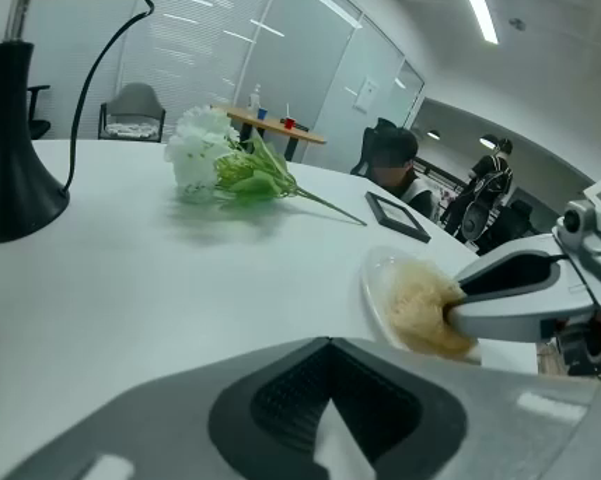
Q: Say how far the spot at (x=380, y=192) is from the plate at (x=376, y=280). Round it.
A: 0.4 m
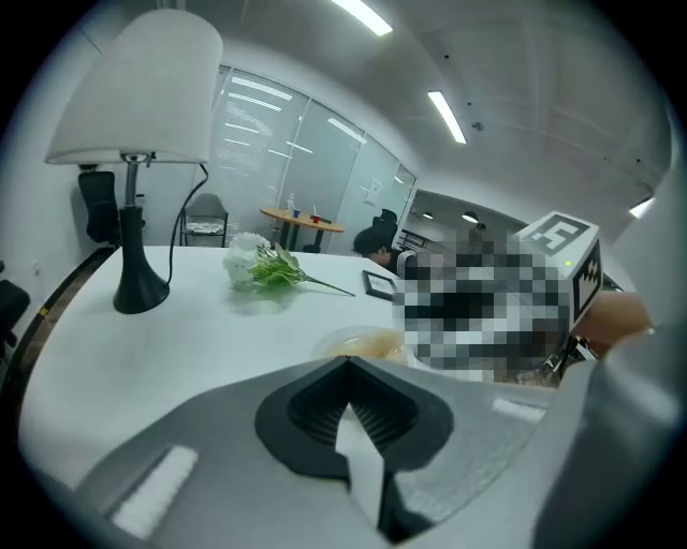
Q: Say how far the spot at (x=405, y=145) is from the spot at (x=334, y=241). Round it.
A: 2.6 m
